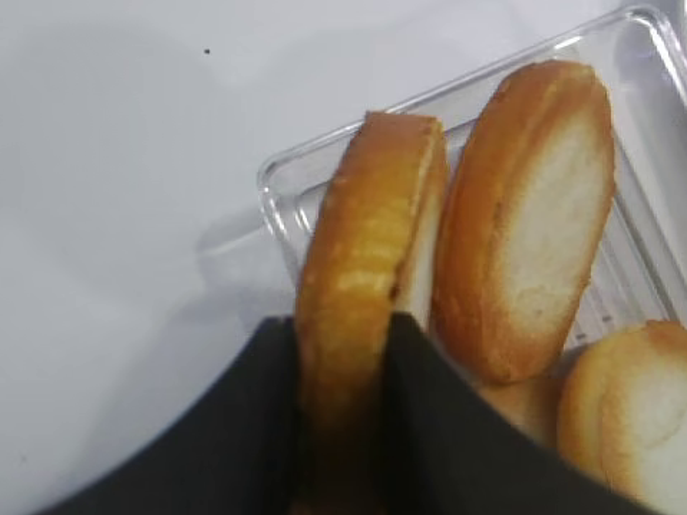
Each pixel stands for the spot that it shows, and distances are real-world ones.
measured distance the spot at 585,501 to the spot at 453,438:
1.7 centimetres
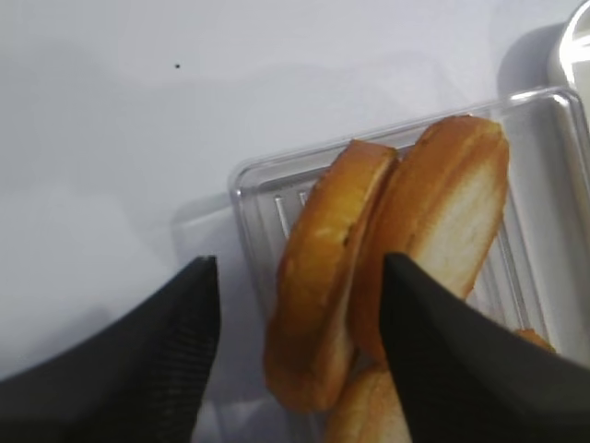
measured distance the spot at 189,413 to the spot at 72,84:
16.8 centimetres
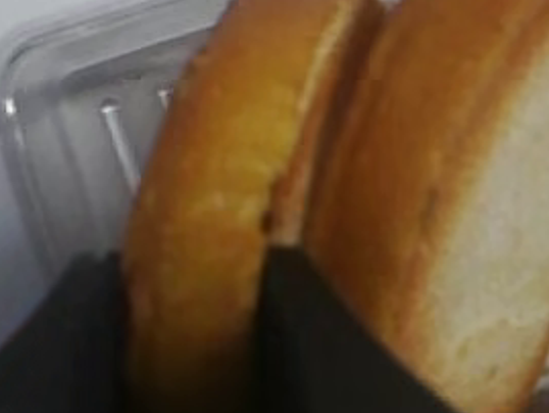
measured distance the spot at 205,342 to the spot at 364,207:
2.7 centimetres
